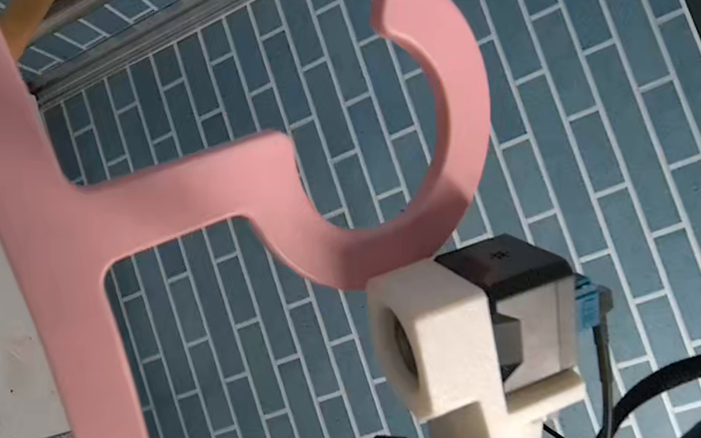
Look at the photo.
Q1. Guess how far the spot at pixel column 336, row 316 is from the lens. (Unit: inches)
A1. 28.2

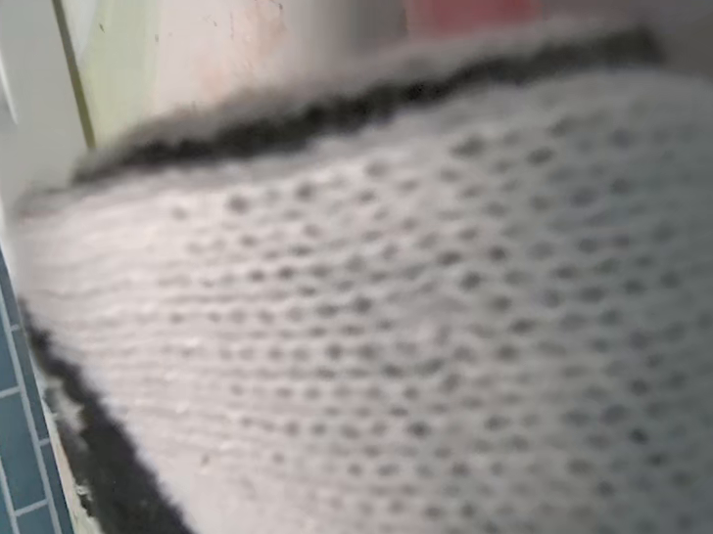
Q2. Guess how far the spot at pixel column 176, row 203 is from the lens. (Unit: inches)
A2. 2.5

